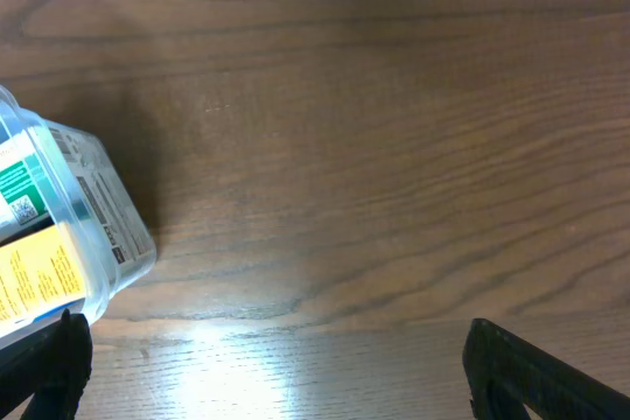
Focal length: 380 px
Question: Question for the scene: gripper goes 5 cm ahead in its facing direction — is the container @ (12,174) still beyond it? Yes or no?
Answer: Yes.

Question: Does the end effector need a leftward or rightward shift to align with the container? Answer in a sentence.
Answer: The lateral correction needed for the container is to the left.

